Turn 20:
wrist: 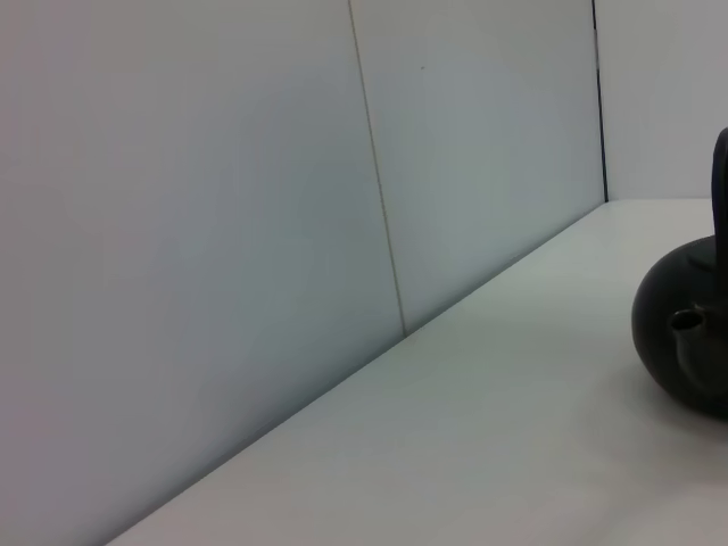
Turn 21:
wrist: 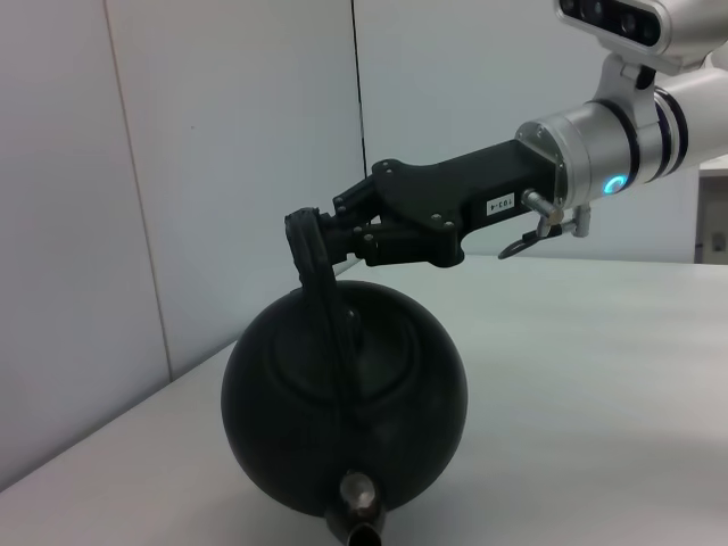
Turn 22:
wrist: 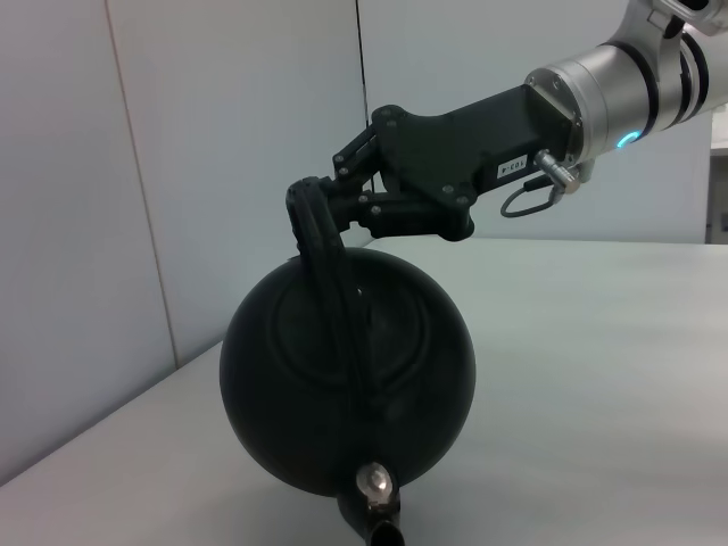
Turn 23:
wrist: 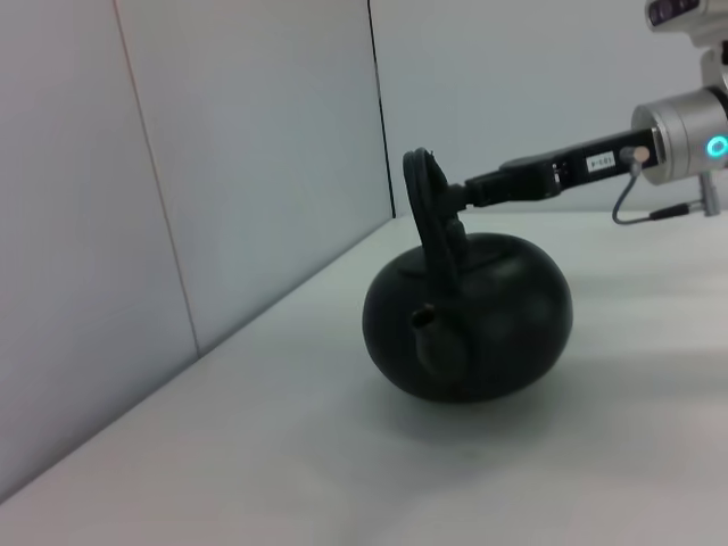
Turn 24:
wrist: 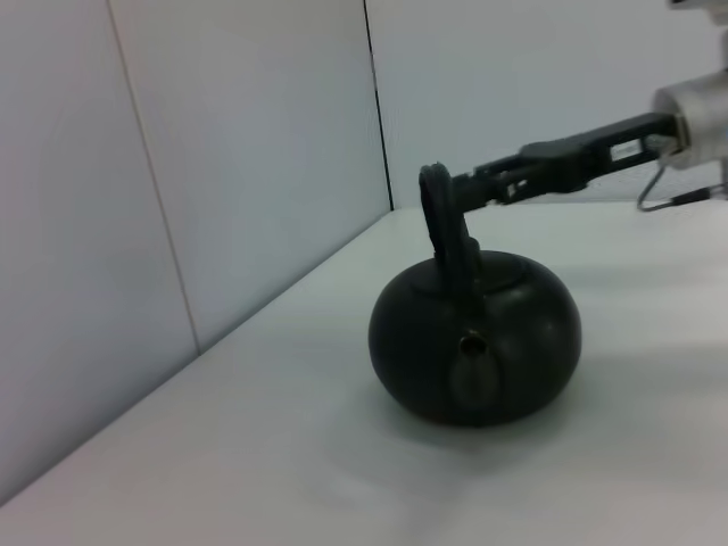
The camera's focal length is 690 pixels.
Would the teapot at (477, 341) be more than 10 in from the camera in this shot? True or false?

true

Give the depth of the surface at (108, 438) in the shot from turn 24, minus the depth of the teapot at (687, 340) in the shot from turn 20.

6.5 in

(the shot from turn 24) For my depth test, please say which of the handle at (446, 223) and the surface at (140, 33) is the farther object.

the surface at (140, 33)

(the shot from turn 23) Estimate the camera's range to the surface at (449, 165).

34.3 in

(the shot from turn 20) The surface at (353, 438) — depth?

17.8 in

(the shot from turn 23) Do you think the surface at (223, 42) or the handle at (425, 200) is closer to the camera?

the handle at (425, 200)

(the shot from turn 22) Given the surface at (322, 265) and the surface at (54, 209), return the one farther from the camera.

the surface at (54, 209)

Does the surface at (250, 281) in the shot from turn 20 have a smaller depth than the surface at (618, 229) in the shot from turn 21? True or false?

true

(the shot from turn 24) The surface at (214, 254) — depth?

24.5 in

